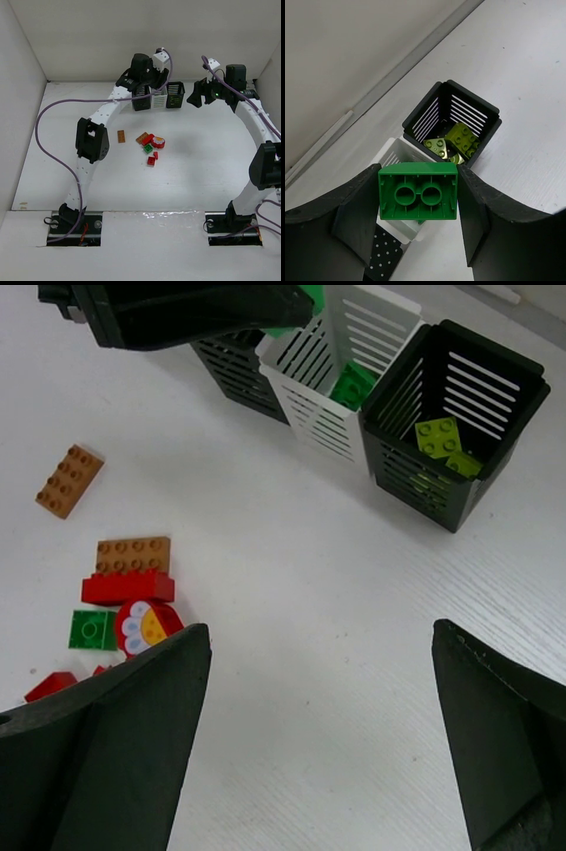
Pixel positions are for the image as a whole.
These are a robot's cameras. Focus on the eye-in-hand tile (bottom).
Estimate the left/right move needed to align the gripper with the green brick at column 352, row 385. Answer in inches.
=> Roughly 0.7 in right for the green brick at column 352, row 385.
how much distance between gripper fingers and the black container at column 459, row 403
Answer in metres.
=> 0.256 m.
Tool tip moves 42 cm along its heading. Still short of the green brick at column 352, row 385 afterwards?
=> Nope
